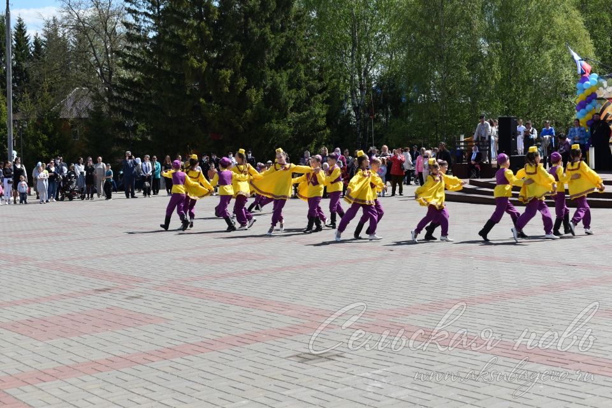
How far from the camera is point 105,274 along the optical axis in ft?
38.4

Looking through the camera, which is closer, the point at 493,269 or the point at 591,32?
the point at 493,269

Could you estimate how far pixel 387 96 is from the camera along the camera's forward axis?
189 feet

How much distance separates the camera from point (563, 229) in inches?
659

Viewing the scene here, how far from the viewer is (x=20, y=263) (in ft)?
43.4

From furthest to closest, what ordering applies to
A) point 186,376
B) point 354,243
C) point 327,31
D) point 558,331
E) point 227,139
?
point 327,31
point 227,139
point 354,243
point 558,331
point 186,376

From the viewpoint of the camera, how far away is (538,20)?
51.6 metres

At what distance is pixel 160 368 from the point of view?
634 centimetres

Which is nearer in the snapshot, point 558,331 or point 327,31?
point 558,331

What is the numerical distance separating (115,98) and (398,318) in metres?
45.2

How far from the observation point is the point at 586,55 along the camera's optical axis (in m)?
52.7

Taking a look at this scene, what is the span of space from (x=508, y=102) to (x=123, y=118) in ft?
79.3

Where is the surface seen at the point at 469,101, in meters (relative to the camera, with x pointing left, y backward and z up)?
(-10.25, -51.78, 6.41)

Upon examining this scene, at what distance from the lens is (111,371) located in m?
6.30

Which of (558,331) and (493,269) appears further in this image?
(493,269)

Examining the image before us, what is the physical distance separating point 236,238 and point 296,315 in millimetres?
8189

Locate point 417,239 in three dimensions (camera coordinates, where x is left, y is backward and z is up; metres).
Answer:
(-2.09, -15.52, -0.66)

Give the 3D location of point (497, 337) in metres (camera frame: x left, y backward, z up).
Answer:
(-1.63, -7.02, -1.14)

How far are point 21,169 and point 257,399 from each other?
29116 millimetres

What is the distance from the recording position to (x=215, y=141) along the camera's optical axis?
44500 millimetres

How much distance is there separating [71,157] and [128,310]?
48.6 m

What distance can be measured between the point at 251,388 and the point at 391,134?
4849cm

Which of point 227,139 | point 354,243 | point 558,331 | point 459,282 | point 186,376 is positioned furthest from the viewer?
point 227,139
